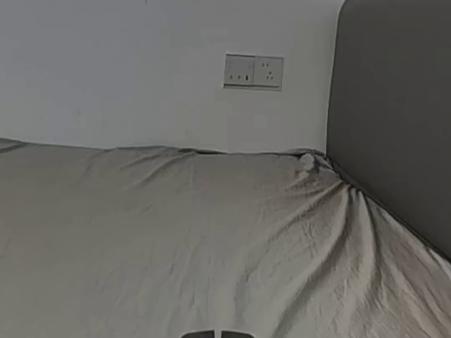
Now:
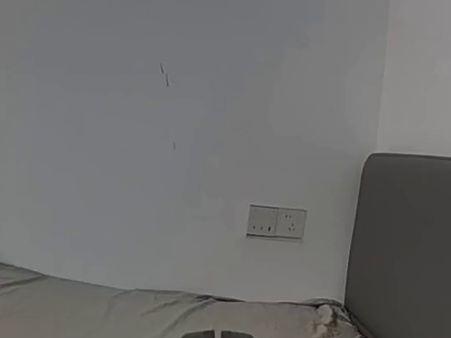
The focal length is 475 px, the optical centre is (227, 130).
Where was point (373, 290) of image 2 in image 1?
[355, 136]
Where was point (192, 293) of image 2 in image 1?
[172, 147]
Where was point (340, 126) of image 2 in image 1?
out of view
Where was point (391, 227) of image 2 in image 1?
[368, 68]
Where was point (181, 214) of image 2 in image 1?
[157, 68]
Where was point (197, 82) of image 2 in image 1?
out of view
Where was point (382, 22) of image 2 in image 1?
out of view
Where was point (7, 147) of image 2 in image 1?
out of view
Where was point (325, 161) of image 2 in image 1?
[300, 9]
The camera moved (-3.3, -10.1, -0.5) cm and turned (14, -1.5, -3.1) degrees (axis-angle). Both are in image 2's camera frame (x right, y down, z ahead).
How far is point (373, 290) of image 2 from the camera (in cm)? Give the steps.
In image 1: (355, 136)
Lens distortion: too large to triangulate
Depth ~ 119.7 cm
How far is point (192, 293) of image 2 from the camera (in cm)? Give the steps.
In image 1: (172, 147)
Lens distortion: too large to triangulate
Depth ~ 139.1 cm
